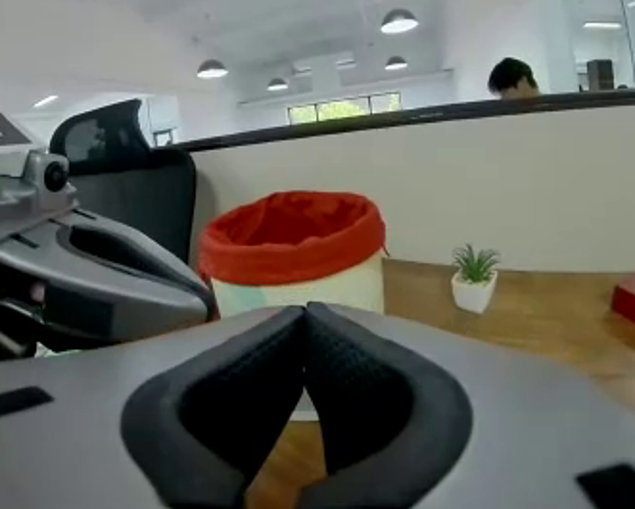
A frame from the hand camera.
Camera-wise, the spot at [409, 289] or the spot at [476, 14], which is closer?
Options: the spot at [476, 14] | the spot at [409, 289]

the spot at [409, 289]

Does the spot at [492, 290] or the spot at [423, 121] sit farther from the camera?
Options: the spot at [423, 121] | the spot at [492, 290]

the spot at [423, 121]

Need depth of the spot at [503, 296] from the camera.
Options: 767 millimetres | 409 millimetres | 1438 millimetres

409 millimetres

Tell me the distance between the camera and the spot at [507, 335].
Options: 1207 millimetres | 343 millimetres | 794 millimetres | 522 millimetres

343 millimetres

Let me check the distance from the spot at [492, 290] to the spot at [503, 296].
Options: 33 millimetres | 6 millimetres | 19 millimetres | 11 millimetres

33 millimetres

